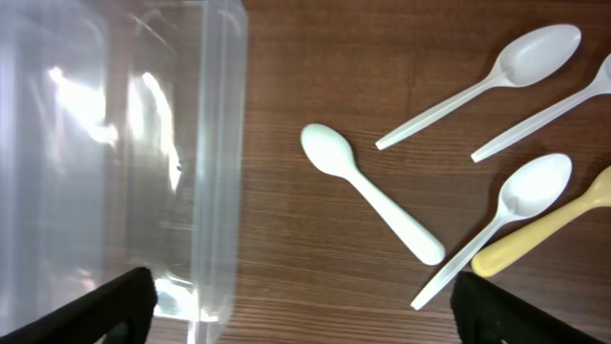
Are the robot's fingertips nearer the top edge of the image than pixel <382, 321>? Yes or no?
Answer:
Yes
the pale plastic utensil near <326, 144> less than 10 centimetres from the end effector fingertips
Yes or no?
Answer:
No
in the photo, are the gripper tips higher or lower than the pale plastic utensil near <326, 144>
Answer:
Lower
